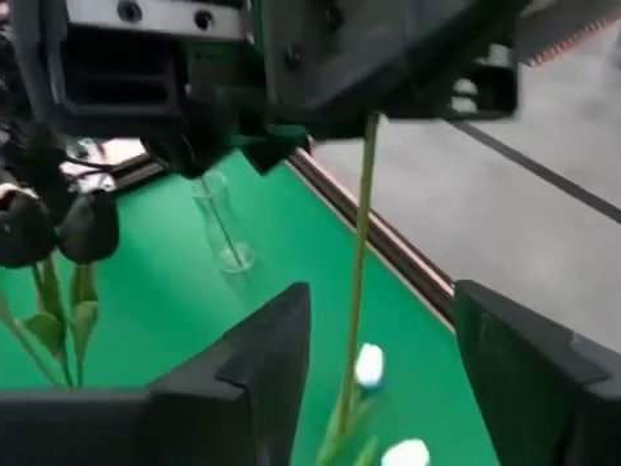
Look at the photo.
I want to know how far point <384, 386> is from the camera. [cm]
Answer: 46.7 cm
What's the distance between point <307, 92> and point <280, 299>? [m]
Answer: 0.077 m
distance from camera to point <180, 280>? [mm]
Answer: 622 mm
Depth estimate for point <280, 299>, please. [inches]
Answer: 3.6 in
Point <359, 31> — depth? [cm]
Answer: 12.9 cm
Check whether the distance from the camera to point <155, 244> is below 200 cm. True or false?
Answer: True
